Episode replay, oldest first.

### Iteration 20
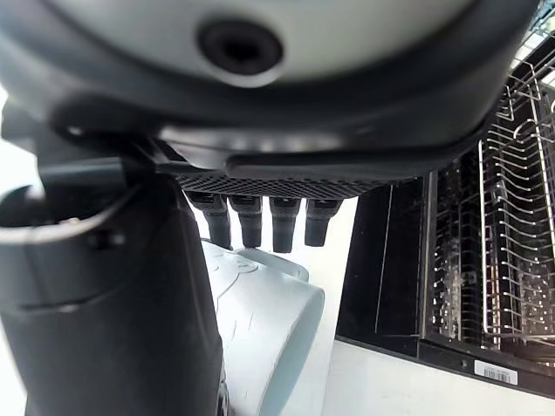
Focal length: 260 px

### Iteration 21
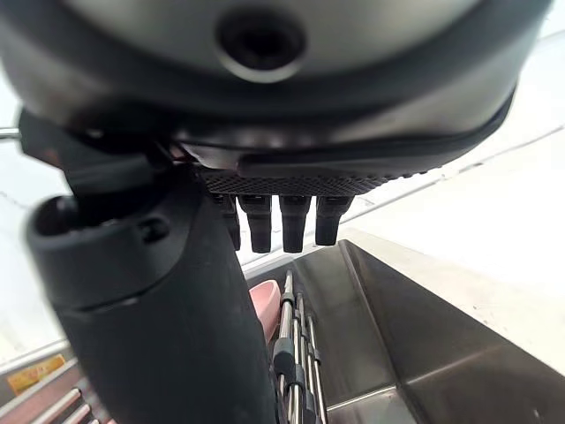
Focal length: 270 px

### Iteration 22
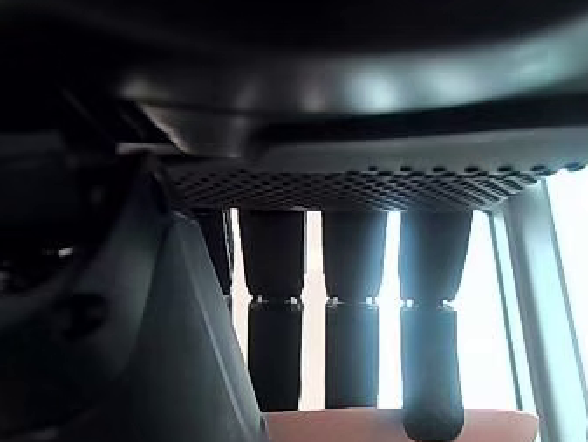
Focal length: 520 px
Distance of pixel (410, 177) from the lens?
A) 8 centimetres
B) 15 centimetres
A)
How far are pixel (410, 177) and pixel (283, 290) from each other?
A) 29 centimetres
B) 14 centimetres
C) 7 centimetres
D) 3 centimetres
C)
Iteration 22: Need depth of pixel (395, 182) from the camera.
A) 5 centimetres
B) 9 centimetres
B)
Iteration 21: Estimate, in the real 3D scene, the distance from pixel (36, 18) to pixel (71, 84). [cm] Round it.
1 centimetre
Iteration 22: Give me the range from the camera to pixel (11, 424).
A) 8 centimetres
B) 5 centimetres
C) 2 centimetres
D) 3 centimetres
B)
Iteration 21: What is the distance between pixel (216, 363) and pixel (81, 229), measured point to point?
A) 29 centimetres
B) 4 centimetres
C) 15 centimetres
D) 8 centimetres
B)
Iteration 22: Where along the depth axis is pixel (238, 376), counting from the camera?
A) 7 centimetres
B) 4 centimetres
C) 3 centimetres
A)
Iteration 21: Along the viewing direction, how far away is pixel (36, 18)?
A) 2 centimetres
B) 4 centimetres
B)
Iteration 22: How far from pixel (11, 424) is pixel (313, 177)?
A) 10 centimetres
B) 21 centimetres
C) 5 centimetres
C)
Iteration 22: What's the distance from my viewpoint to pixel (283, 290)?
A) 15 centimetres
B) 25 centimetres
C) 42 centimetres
A)
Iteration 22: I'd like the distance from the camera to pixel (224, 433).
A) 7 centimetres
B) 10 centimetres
A)
